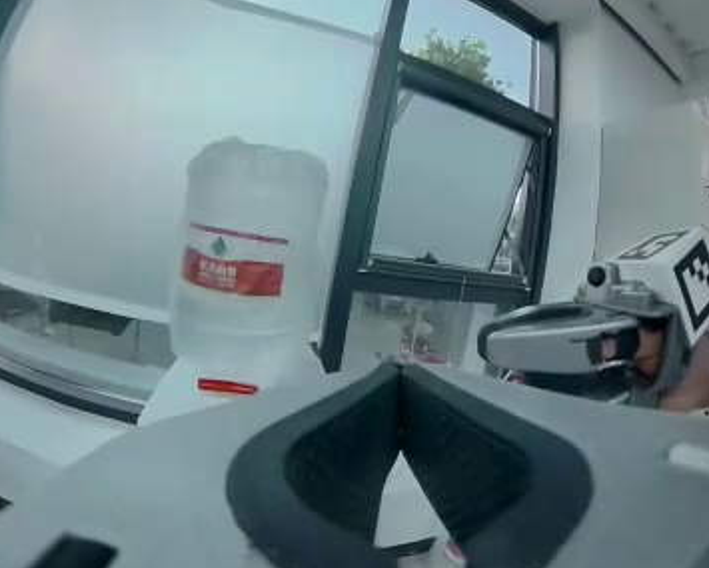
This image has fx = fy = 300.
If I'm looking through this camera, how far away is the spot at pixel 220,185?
47.1 cm or so.
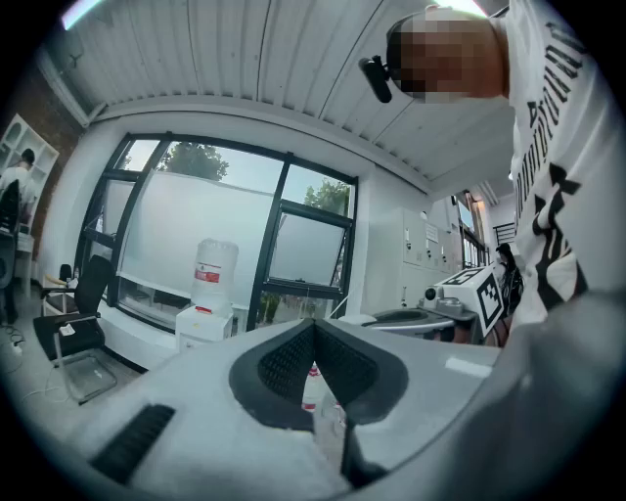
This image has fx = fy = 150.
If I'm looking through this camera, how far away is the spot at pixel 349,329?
8.8 cm or so.
